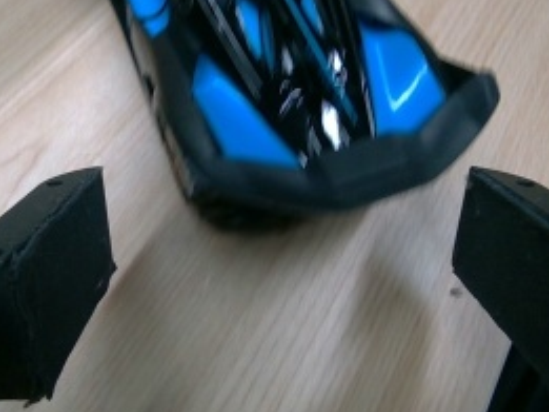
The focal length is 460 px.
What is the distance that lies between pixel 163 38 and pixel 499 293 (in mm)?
82

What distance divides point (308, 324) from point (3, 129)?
0.306 feet

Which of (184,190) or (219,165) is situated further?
(184,190)

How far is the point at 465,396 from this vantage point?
10.4 cm

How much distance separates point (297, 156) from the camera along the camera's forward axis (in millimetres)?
82

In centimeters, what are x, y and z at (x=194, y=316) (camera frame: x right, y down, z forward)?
(-1.8, 2.5, 10.3)

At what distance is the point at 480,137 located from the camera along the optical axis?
0.135m

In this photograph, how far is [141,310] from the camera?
10.2 centimetres

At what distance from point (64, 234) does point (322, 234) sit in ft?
0.207

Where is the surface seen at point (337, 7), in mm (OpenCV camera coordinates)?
(13, -40, 92)

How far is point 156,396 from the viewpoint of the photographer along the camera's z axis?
0.312 ft

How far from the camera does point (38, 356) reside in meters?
0.066

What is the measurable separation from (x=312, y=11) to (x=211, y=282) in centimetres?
6.3

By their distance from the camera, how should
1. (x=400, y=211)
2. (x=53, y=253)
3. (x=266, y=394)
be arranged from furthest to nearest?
(x=400, y=211)
(x=266, y=394)
(x=53, y=253)

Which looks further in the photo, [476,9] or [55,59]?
[476,9]

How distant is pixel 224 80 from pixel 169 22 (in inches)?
0.76

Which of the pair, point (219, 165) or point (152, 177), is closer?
point (219, 165)

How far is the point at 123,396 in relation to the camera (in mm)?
94

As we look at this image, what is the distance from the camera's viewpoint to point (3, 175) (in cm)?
11.1

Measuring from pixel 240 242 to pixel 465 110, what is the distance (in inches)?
2.27

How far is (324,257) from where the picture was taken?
0.372ft

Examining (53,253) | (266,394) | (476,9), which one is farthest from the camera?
(476,9)

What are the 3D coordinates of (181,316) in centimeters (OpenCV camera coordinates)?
(-2.1, 2.5, 10.3)
